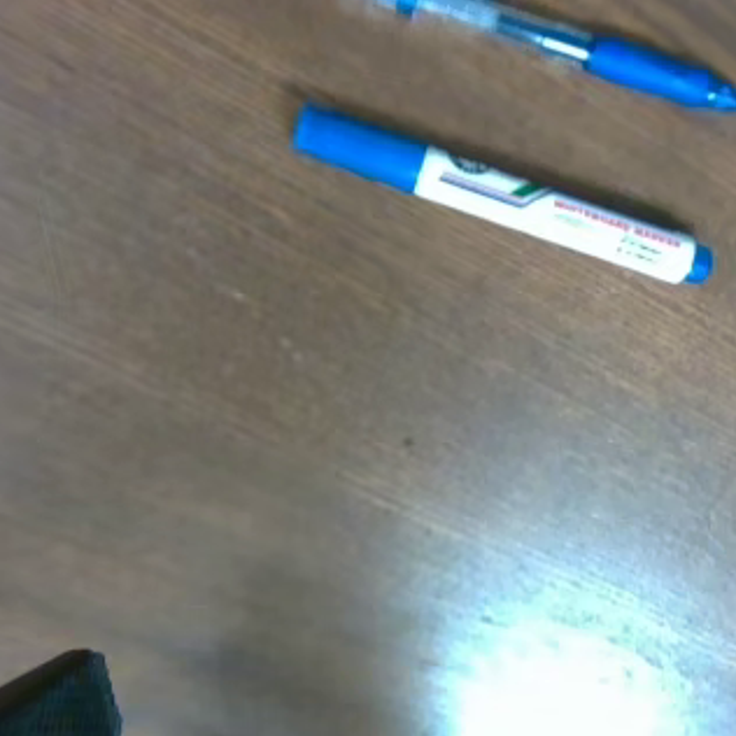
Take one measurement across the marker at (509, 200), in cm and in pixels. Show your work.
Real size ~ 13.9 cm
Opposite edges: (297, 126), (712, 272)
Size in pixels = sqrt((712 - 297)**2 + (272 - 126)**2) = 440 px
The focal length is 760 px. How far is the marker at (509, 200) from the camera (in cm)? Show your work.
Distance from the camera = focal length * real size / size in pixels = 760 * 13.9 / 440 = 24.0 cm
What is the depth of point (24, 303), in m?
0.227
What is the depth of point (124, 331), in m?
0.234
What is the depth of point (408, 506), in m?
0.262
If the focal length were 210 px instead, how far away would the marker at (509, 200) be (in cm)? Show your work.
Distance from the camera = focal length * real size / size in pixels = 210 * 13.9 / 440 = 6.6 cm
